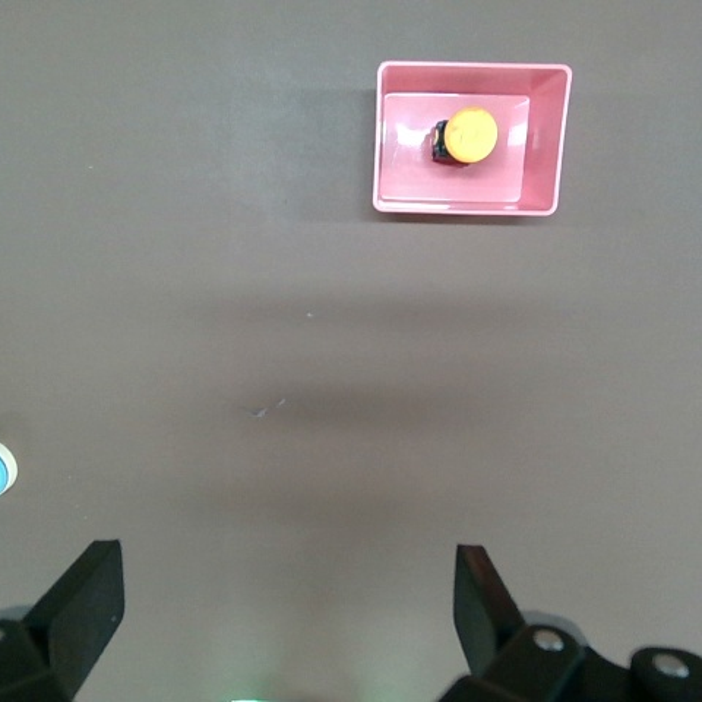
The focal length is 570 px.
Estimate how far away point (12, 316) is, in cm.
54.4
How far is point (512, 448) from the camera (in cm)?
57.0
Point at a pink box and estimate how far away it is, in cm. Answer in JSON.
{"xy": [514, 182], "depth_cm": 50.2}
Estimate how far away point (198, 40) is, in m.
0.479
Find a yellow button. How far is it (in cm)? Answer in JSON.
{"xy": [471, 127], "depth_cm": 40.9}
